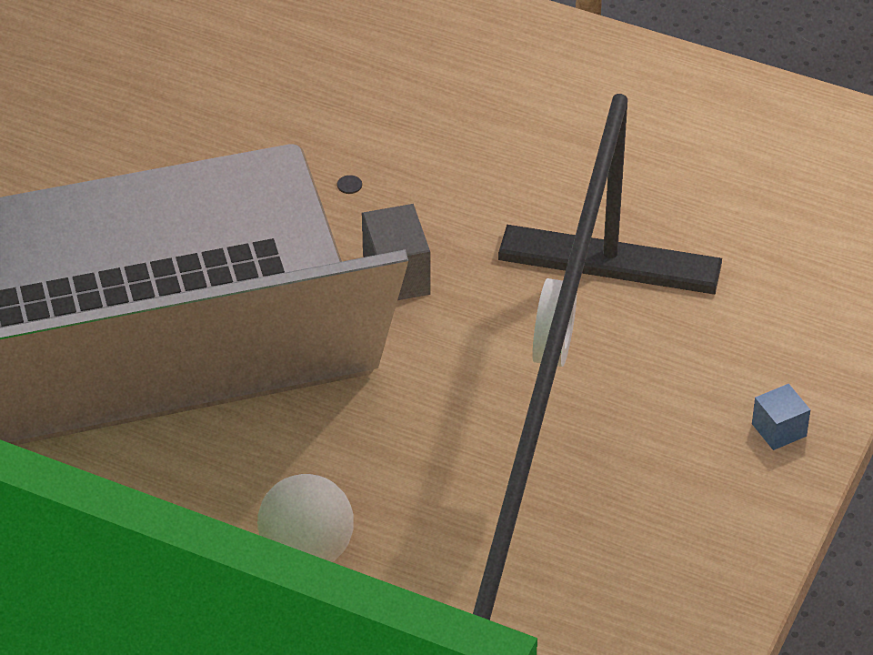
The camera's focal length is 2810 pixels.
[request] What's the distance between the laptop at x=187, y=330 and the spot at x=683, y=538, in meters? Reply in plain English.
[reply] The direct distance between the laptop at x=187, y=330 and the spot at x=683, y=538 works out to 0.36 m.
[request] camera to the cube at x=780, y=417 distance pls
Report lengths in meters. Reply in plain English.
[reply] The estimated depth of the cube at x=780, y=417 from the camera is 1.91 m.
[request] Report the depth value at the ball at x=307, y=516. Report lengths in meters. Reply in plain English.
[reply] The depth of the ball at x=307, y=516 is 1.81 m.
